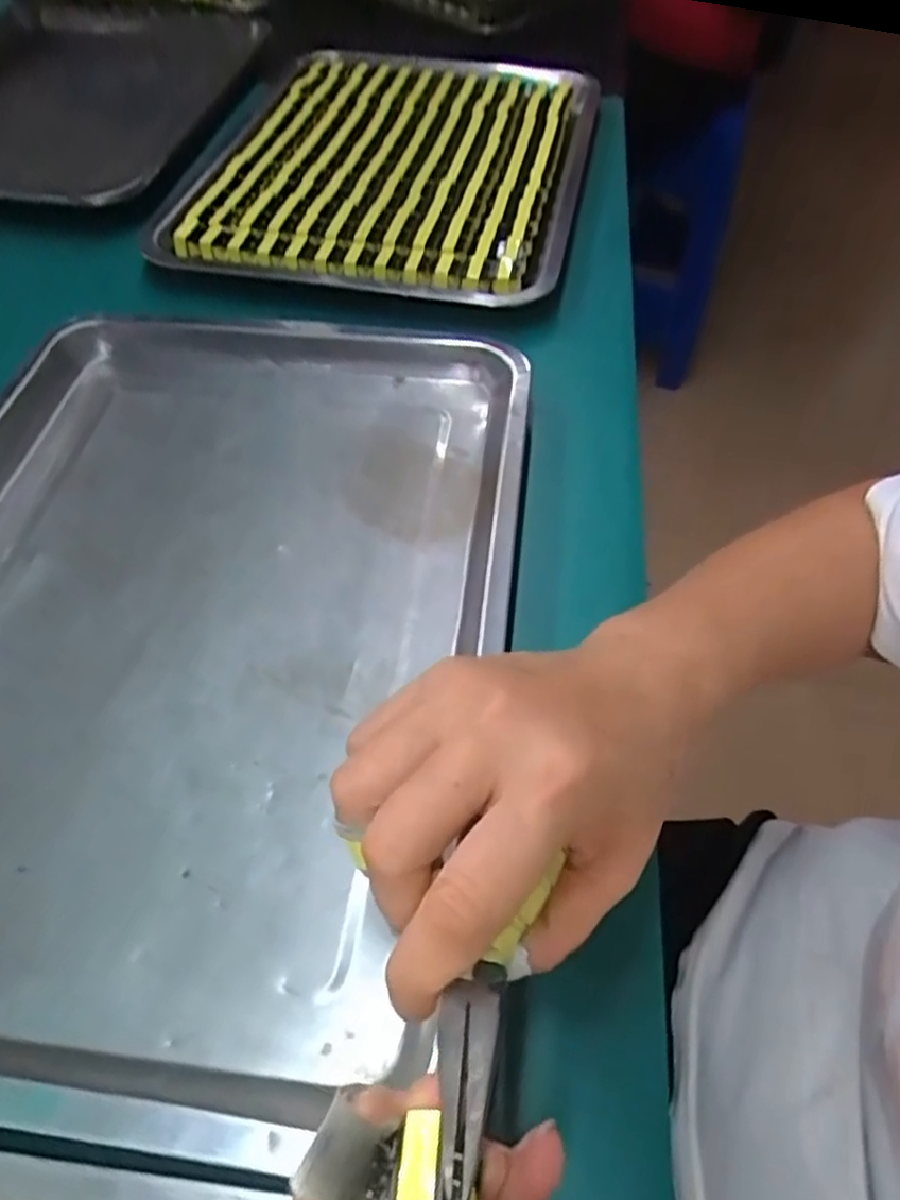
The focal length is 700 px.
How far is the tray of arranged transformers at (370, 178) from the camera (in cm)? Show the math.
Edge pixels: (146, 226), (559, 278)
Physical size ≈ 33.5 cm
Size in the image = √((559 - 146)² + (278 - 226)²) = 416 px
Depth = focal length × physical size / size in the image = 700 × 33.5 / 416 = 56.4 cm
